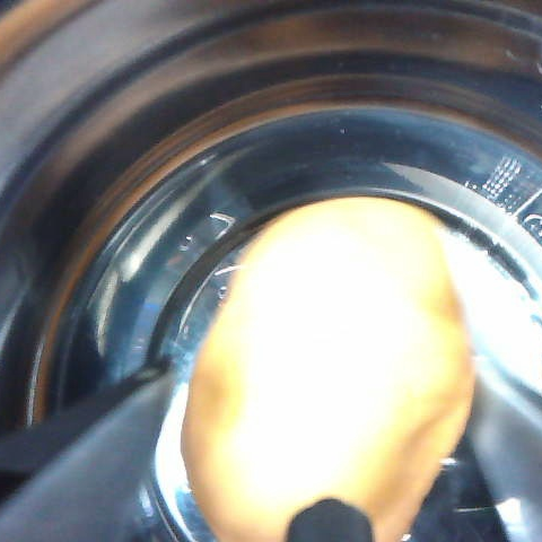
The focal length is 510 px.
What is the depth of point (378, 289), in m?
0.093
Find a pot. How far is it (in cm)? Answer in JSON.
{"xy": [54, 169], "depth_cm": 12.8}
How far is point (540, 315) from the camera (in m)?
0.159
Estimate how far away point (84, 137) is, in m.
0.127
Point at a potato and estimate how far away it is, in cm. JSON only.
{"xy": [330, 361], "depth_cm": 8.8}
